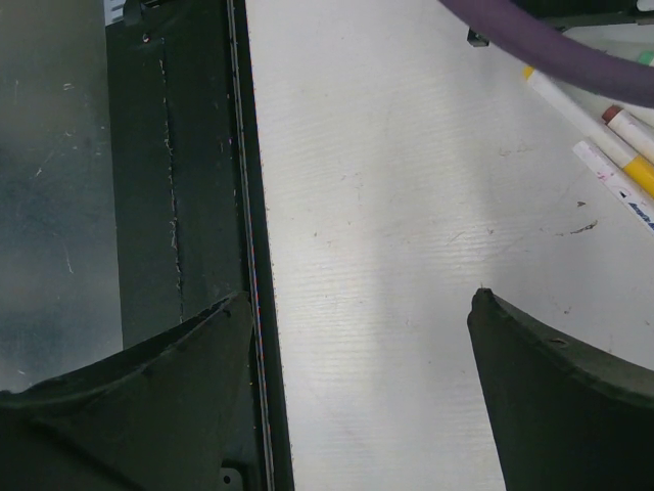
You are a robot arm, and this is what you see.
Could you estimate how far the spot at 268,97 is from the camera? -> 372 mm
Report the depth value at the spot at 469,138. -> 309 mm
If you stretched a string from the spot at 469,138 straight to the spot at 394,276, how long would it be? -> 113 mm
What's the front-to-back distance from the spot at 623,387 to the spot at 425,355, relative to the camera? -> 248 mm
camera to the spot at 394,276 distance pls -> 325 mm
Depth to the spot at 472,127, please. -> 309 mm
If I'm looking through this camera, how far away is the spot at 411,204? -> 323 mm
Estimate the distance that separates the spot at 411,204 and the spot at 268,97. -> 152 mm
